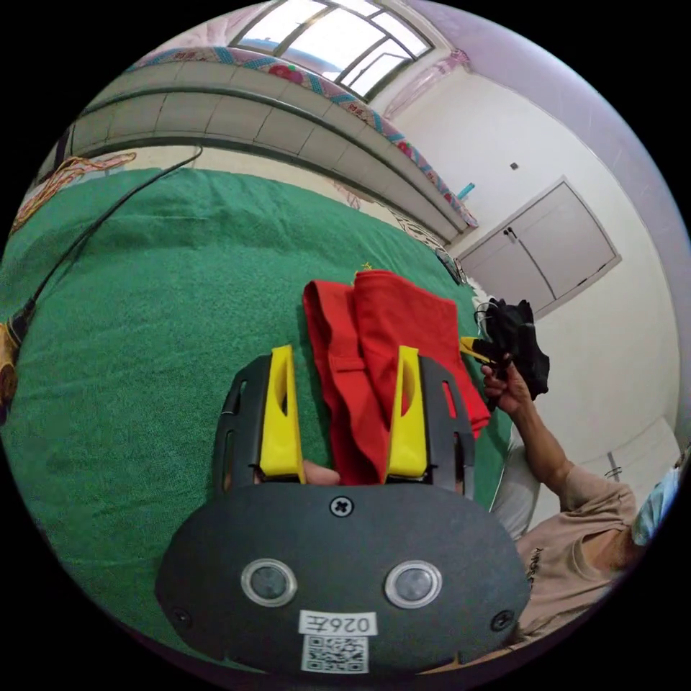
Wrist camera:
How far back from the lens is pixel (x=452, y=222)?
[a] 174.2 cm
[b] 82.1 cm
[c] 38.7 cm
[a]
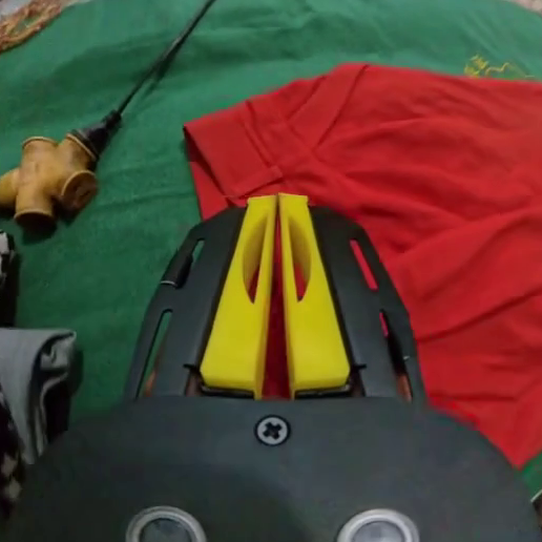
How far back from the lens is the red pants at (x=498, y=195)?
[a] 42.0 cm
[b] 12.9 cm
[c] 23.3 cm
[c]
